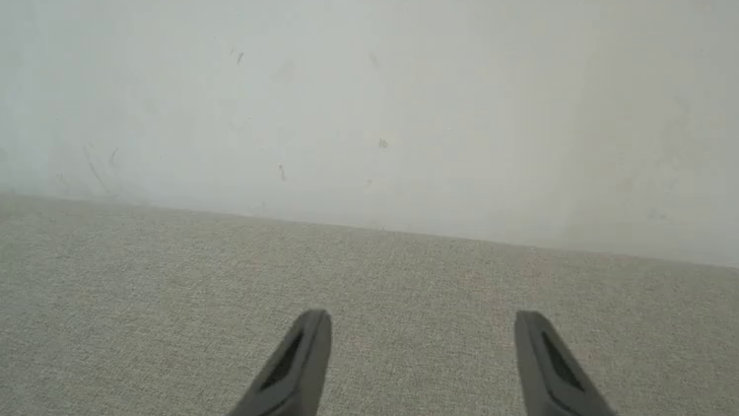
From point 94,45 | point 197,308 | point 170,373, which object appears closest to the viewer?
point 170,373

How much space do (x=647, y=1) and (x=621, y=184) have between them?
0.173 m

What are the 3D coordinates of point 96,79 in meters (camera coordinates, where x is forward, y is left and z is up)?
(0.608, 0.312, 0.145)

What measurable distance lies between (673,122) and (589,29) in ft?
0.403

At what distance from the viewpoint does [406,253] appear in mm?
415

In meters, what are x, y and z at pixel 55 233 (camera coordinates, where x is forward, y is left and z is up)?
(0.452, 0.274, -0.023)

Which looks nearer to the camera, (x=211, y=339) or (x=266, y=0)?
(x=211, y=339)

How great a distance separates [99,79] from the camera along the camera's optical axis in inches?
23.89

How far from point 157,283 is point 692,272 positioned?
0.429m

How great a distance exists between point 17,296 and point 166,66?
307 mm

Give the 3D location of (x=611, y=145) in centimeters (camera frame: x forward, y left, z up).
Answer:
(47.9, -24.1, 6.4)

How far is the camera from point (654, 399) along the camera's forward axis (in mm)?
258

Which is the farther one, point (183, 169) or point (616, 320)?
point (183, 169)

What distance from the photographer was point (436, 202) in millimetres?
561

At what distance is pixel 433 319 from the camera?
1.072ft

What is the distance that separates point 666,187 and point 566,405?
0.493m

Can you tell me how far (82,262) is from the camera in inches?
15.66

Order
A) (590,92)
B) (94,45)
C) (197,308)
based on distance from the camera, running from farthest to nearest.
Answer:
(94,45) → (590,92) → (197,308)

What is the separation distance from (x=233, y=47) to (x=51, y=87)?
0.822ft

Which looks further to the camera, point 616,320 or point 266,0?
point 266,0

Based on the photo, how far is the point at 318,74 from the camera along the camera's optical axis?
53.1 cm

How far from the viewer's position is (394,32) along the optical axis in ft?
1.612

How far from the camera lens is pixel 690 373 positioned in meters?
0.278
